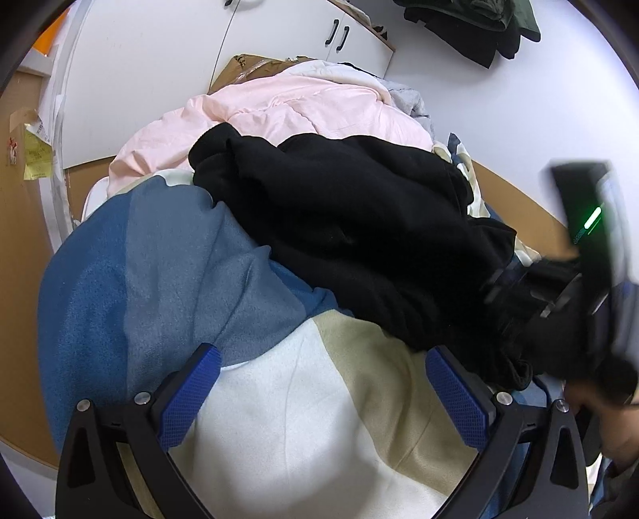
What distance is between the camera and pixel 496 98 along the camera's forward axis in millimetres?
619

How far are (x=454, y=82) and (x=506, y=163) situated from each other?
425mm

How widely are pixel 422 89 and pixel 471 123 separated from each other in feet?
0.919

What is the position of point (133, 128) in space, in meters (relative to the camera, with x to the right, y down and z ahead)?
(-0.431, -0.335, 0.364)

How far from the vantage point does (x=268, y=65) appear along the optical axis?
0.483 meters

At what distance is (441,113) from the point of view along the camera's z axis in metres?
0.810

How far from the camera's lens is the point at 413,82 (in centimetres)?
82.5

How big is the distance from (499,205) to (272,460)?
3.383 ft

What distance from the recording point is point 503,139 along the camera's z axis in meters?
0.676

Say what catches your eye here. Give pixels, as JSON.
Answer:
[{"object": "pale pink garment", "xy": [280, 108]}, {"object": "black knit garment", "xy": [340, 240]}, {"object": "brown tabletop", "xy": [24, 304]}]

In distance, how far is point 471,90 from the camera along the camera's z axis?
67.5 cm

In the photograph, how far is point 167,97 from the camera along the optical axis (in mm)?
379

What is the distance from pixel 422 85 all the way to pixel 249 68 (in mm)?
803

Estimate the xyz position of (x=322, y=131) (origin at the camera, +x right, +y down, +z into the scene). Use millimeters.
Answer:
(4, -251, 381)

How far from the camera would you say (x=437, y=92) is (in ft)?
2.560
